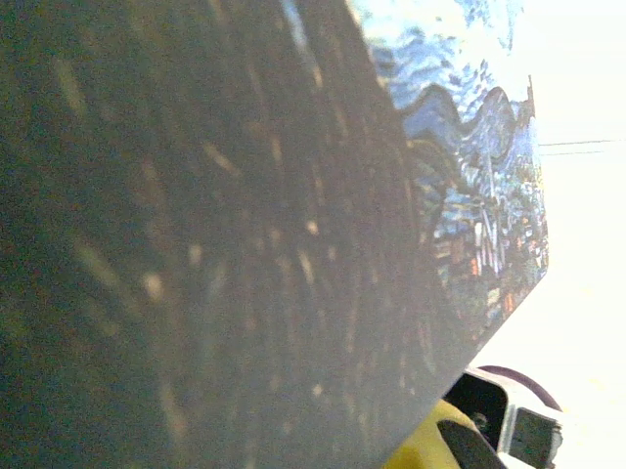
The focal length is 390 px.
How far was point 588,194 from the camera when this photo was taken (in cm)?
67.9

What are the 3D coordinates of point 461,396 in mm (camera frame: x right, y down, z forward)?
(77, 81, 193)

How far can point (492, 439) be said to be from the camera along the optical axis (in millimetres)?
178

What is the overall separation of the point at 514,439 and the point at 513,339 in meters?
0.527

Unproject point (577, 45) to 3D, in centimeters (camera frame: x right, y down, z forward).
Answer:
(37.6, -26.6, 53.3)

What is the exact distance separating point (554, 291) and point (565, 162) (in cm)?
24.8

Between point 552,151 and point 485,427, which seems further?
point 552,151

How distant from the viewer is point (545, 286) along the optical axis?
650 millimetres

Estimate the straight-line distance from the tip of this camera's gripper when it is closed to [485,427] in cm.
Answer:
13.3

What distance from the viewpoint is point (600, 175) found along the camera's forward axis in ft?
2.244

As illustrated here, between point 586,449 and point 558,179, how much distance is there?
44.6cm

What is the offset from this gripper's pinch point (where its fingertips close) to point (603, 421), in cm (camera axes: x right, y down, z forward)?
(43.5, 24.0, 46.9)

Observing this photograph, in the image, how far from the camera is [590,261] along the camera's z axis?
64.3 centimetres

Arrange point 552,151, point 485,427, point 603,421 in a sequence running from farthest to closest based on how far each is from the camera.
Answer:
point 552,151 → point 603,421 → point 485,427

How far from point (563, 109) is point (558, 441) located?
25.64 inches

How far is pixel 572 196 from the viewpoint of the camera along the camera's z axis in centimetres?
68.6

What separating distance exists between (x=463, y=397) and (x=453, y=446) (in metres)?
0.155

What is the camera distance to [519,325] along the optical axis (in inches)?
25.23

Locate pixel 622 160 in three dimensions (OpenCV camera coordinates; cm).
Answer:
(56.1, -13.3, 68.0)

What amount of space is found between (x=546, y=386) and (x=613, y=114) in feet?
1.529

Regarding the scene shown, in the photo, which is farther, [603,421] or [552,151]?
[552,151]

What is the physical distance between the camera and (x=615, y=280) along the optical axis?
2.039 ft

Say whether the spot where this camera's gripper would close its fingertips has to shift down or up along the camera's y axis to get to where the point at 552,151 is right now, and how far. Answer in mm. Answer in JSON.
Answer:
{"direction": "up", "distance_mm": 192}

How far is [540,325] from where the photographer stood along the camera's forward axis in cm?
63.2

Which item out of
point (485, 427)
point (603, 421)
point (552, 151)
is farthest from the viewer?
point (552, 151)
